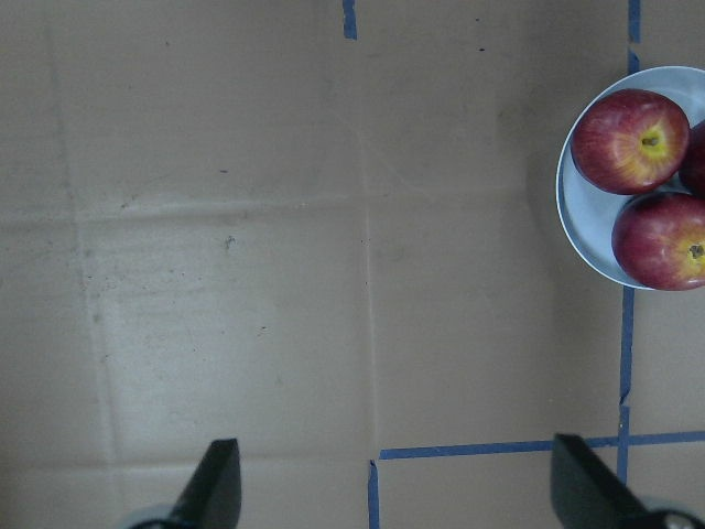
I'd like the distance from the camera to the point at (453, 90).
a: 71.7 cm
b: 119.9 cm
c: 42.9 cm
c: 42.9 cm
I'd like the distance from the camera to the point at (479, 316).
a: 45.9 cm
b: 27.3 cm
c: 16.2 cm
a: 45.9 cm
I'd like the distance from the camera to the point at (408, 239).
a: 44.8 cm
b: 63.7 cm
a: 44.8 cm
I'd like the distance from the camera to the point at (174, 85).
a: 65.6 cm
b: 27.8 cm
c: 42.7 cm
c: 42.7 cm
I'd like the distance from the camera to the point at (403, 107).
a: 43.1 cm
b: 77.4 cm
a: 43.1 cm
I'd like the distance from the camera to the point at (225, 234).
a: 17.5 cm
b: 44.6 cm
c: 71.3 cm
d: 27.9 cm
b: 44.6 cm
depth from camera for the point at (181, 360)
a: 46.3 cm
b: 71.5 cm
a: 46.3 cm
